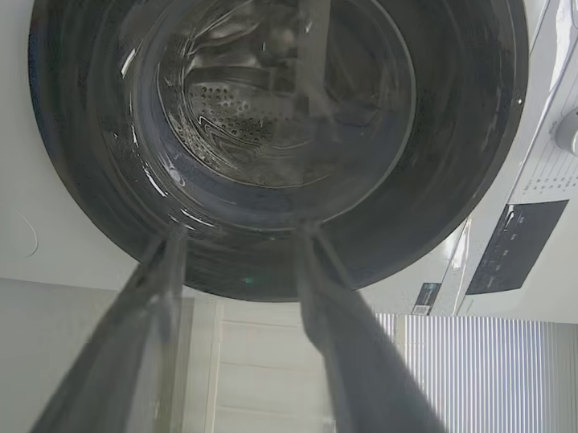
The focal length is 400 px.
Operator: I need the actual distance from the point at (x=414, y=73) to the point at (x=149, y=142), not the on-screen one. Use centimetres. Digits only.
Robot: 30.9
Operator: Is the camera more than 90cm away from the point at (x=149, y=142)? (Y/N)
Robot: N
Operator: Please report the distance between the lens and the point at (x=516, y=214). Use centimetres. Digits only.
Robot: 52.4
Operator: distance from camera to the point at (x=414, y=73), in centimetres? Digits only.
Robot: 41.4
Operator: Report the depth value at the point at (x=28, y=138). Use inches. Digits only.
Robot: 17.9
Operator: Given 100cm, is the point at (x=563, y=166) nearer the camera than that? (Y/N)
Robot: Y
